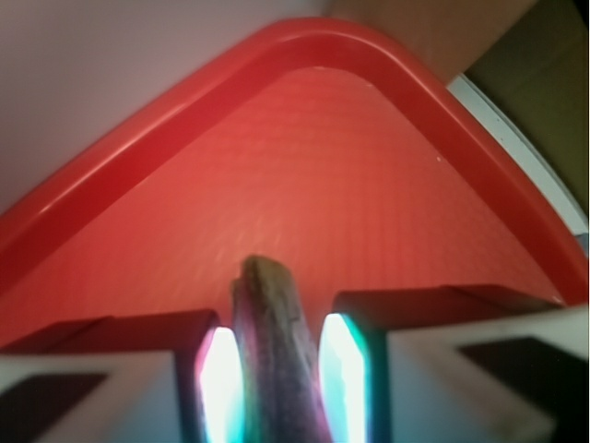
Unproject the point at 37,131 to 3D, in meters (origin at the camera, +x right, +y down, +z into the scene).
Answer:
(-0.086, -0.034, 0.101)

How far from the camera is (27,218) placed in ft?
0.371

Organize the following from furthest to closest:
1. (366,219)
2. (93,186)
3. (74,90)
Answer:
(366,219) > (93,186) > (74,90)

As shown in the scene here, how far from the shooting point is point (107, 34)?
0.093 m

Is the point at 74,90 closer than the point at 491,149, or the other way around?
the point at 74,90

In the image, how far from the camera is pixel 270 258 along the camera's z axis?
0.435 feet

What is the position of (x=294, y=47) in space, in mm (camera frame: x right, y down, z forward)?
(7, -87, 145)

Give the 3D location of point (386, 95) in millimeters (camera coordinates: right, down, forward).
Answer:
(56, -68, 156)

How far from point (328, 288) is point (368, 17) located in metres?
0.136

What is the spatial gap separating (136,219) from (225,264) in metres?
0.043

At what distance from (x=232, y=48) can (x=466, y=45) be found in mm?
104

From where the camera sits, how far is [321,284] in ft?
0.447

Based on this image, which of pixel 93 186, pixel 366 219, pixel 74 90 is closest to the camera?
pixel 74 90

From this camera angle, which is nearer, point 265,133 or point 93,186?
point 93,186

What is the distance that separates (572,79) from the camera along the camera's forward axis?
13.3 cm

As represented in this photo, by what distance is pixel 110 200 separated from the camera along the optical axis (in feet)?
0.422

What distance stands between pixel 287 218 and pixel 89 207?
0.277ft

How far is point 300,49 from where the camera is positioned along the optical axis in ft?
0.483

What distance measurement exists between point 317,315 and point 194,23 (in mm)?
130

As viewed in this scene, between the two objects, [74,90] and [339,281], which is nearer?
[74,90]

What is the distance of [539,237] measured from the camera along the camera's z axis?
0.144 m

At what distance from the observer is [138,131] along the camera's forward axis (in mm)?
124

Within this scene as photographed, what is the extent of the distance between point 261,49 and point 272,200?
7.1 cm
